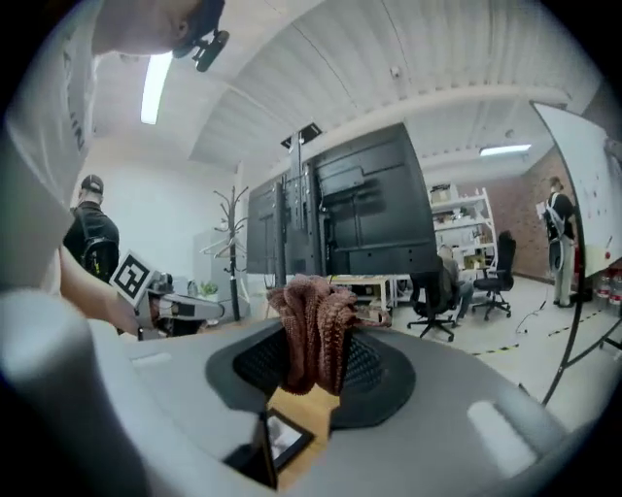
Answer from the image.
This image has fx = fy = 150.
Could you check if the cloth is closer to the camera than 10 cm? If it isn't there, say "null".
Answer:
Yes.
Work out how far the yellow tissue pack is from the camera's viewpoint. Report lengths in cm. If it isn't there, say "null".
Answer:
null
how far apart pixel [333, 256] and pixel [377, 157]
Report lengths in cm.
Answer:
49.2 cm.
